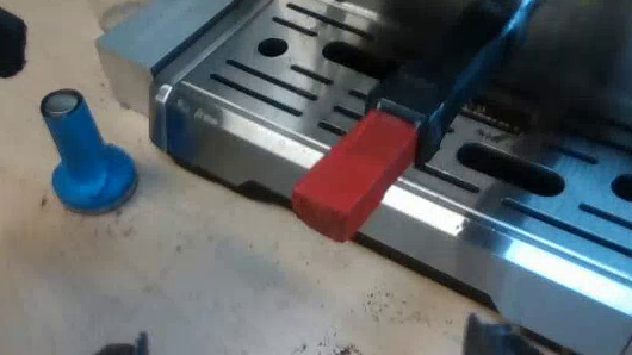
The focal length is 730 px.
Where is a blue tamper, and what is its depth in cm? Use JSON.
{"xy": [93, 175], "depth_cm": 44.0}
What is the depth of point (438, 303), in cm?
39.4
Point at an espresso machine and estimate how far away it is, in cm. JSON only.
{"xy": [531, 199], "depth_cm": 36.1}
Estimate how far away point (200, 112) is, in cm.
42.5
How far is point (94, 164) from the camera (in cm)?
43.7
